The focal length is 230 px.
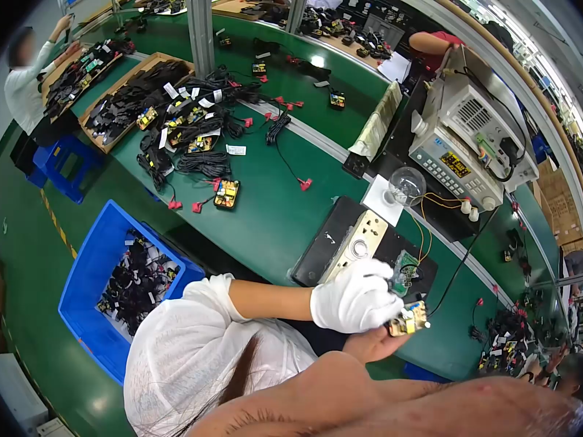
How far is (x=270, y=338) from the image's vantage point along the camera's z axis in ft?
0.920

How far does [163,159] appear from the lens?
398 millimetres

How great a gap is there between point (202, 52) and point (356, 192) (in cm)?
50.0

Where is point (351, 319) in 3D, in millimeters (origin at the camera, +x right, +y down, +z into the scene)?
(66, 112, 224)

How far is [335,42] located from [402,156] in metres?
0.642

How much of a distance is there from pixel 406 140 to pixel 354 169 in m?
0.135

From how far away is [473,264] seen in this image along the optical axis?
481 millimetres

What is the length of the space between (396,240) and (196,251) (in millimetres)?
1154

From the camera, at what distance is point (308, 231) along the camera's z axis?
428 mm

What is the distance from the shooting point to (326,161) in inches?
18.74

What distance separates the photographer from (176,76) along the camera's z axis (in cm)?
48.2

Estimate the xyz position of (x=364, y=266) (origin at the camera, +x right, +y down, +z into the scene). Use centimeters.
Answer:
(8.6, 5.7, 25.1)

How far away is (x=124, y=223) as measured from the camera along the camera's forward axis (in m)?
0.743

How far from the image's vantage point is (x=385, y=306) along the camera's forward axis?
21.7 cm

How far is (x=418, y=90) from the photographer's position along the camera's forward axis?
49.4cm

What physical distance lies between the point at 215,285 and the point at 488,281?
75.2 cm

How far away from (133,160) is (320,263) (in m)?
0.474

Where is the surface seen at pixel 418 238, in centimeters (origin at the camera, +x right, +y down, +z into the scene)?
(27.7, 4.3, 43.4)
